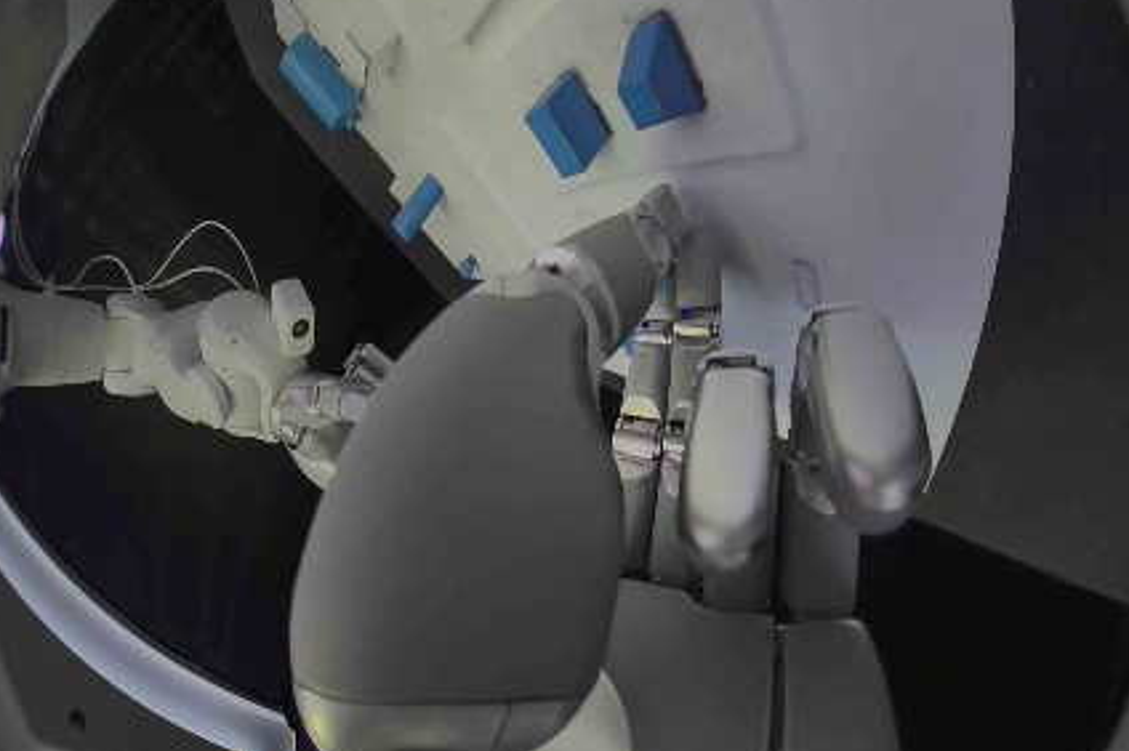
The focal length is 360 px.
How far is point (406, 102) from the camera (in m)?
0.185
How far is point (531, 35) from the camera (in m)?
0.097
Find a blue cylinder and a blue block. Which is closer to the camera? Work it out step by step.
Blue cylinder: pixel (414, 217), depth ≈ 21.3 cm
Blue block: pixel (656, 78), depth ≈ 7.2 cm
Depths: 7.2 < 21.3
Closer: blue block
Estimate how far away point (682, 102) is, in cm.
7.9
